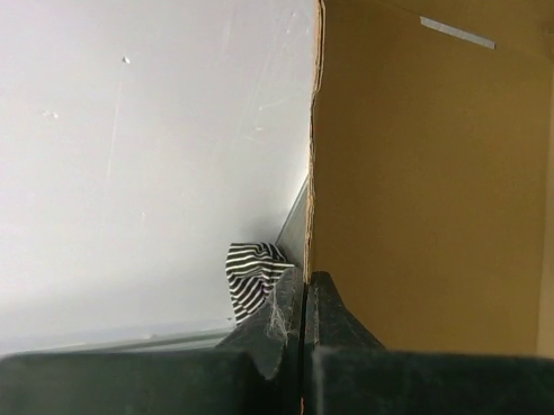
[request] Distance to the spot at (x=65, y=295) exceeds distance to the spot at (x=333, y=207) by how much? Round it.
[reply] 0.41 m
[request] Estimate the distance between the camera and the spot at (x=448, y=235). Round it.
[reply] 0.23 m
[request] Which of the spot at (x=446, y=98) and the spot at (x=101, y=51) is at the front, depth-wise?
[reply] The spot at (x=446, y=98)
